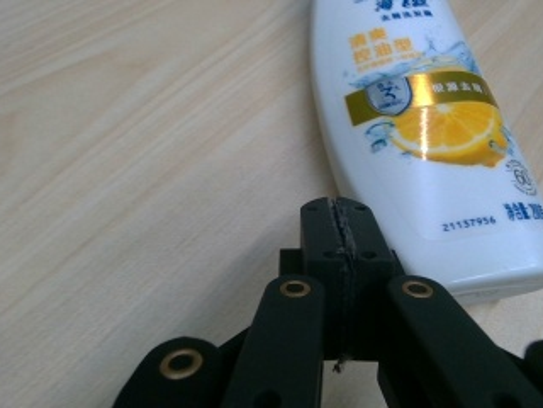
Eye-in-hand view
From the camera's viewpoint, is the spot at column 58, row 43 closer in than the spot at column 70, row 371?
no
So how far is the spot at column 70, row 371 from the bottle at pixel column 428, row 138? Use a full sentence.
The real-world distance between the spot at column 70, row 371 and the bottle at pixel column 428, row 138 is approximately 12.6 cm.
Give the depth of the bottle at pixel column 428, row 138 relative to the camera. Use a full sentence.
The camera's distance to the bottle at pixel column 428, row 138 comes out to 11.1 cm.
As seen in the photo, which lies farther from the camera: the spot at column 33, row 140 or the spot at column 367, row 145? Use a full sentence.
As for the spot at column 33, row 140 and the spot at column 367, row 145, the farther away is the spot at column 33, row 140.
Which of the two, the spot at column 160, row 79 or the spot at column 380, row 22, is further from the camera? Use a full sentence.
Comparing the spot at column 380, row 22 and the spot at column 160, row 79, the more distant object is the spot at column 160, row 79.
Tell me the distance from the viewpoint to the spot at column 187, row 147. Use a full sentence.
The spot at column 187, row 147 lies at roughly 14.3 cm from the camera.
